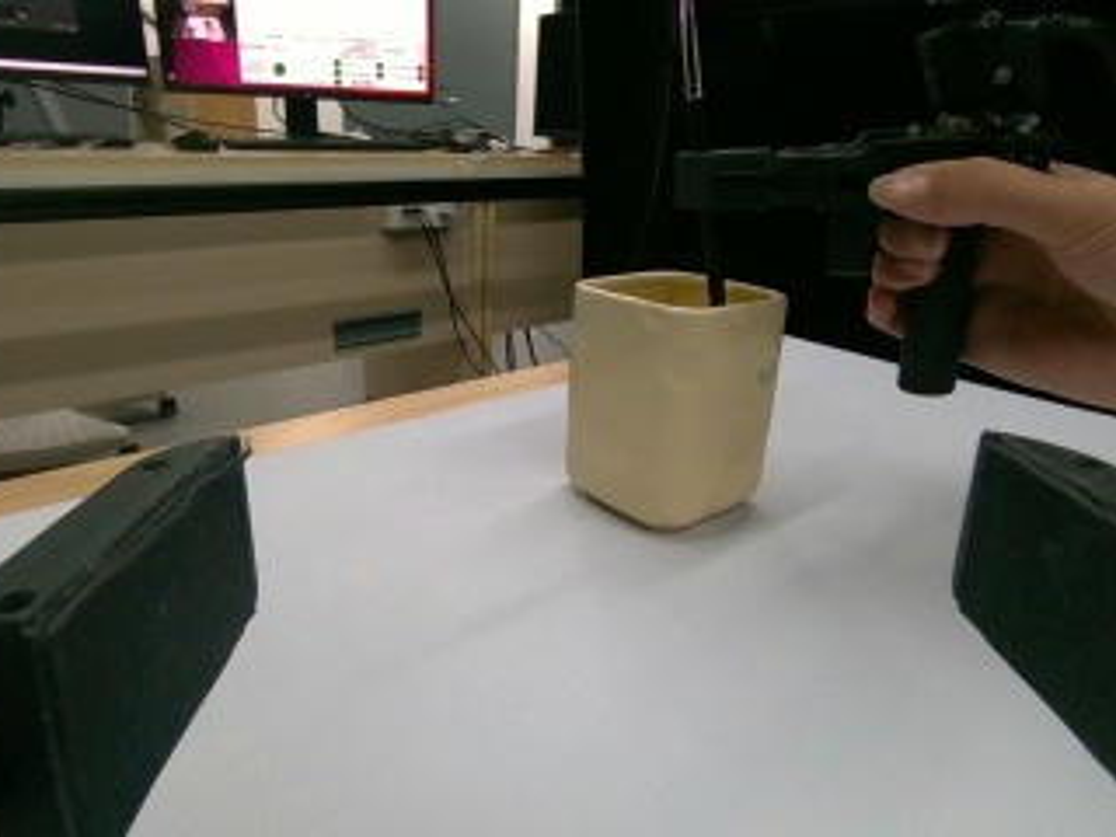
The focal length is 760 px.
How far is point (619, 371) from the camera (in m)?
0.349
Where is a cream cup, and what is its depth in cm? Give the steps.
Position in the image: (674, 399)
Endpoints: (570, 388), (771, 413)
Span in the image = sqrt((771 - 570)^2 + (413 - 388)^2) = 203 px
Actual span ≈ 9.7 cm
Distance = focal length * actual span / span in the image = 760 * 9.7 / 203 = 36.3 cm
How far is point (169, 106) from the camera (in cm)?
167.1
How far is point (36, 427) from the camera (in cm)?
170.6
